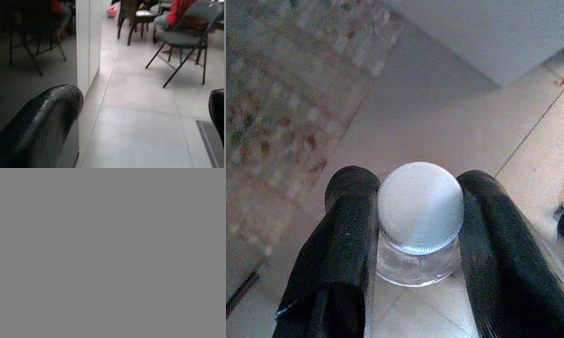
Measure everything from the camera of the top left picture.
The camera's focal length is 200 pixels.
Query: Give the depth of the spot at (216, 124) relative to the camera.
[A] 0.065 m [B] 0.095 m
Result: B
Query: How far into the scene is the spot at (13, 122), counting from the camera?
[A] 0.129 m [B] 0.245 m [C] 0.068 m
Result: C
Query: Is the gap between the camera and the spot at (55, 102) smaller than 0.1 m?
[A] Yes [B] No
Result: A
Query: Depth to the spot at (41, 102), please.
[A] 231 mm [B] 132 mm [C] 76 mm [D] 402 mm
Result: C
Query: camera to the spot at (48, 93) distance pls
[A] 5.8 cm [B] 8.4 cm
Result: B
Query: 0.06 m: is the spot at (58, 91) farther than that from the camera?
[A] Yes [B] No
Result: A
